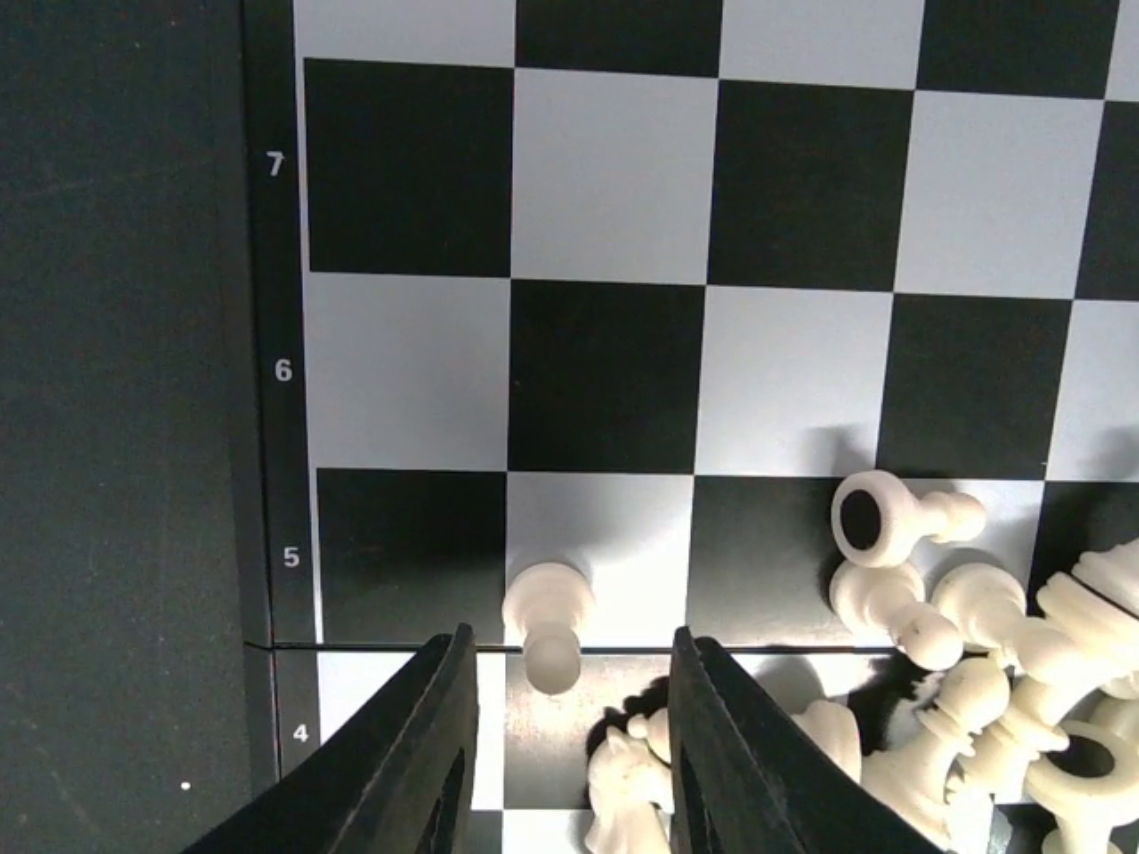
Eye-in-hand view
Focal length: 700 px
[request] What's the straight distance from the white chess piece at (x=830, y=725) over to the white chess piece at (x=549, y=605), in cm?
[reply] 5.1
